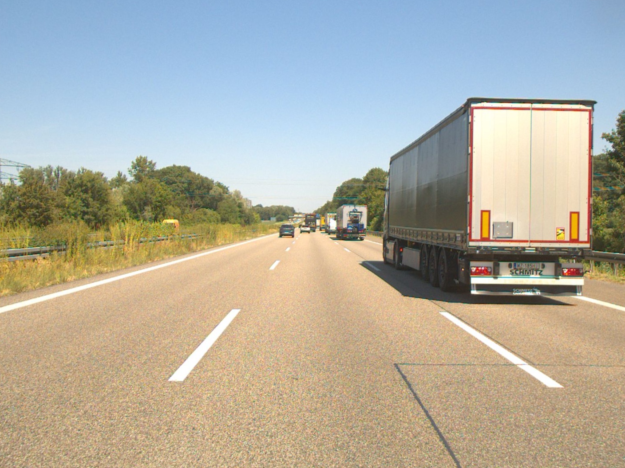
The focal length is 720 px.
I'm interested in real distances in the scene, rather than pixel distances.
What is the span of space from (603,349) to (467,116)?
666cm

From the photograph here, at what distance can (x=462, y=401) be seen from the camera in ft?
21.2

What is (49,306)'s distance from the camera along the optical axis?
13.3 metres

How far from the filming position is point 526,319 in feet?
40.4

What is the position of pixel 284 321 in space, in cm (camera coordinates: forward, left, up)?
(1169, 45, -136)

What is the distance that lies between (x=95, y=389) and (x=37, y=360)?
1698 mm

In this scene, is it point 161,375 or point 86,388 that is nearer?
point 86,388

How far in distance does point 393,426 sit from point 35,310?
8.94 m

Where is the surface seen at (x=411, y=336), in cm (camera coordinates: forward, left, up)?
(1023, -141, -140)

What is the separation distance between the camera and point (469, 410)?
6161mm

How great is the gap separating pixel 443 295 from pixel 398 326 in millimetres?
5360

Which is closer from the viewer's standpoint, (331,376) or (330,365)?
(331,376)

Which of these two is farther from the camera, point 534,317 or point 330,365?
point 534,317

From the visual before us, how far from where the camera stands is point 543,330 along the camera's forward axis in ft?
36.3

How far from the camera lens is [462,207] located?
44.1 feet

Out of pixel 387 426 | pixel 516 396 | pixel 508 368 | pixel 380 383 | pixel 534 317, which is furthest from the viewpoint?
pixel 534 317

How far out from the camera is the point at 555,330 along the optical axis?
11.0m

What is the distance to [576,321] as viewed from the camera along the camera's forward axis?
12.2m

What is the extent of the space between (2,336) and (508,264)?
1116 centimetres

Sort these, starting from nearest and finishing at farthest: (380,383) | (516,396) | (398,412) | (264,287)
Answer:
(398,412) → (516,396) → (380,383) → (264,287)

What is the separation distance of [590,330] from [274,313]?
5.29 m

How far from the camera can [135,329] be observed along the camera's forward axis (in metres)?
10.6

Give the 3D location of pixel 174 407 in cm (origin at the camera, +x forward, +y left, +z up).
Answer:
(614, 117, -140)
